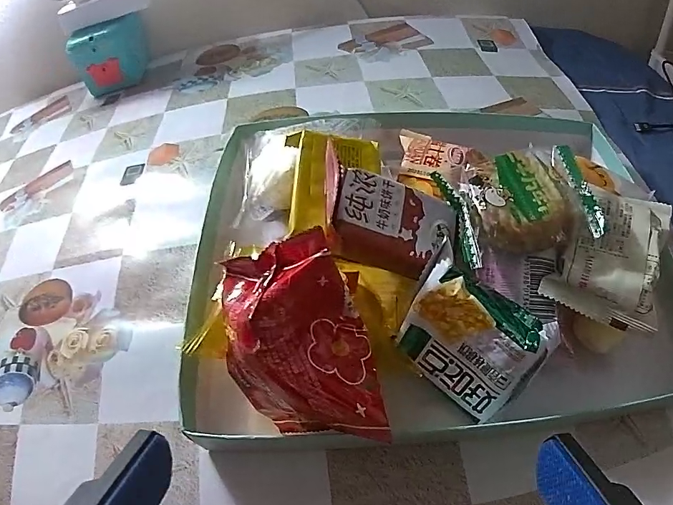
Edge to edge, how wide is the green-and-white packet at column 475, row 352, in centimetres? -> 6.3
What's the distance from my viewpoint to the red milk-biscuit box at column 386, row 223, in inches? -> 7.9
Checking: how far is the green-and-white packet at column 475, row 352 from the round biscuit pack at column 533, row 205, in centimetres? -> 7.3
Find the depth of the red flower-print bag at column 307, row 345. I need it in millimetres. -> 164
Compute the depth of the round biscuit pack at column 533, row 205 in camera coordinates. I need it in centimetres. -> 18.8
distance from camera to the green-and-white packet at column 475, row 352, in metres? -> 0.189
